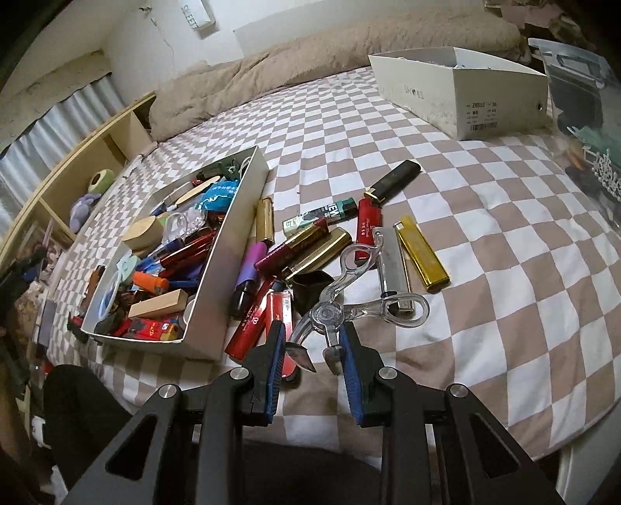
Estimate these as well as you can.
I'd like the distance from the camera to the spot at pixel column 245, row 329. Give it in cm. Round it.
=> Roughly 19 centimetres
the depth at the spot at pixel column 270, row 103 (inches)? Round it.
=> Roughly 26 inches
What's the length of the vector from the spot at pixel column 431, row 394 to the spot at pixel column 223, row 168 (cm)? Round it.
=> Roughly 39 centimetres
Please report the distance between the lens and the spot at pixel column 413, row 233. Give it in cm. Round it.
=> Roughly 19 centimetres
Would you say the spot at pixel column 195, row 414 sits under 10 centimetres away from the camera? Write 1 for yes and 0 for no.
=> 1
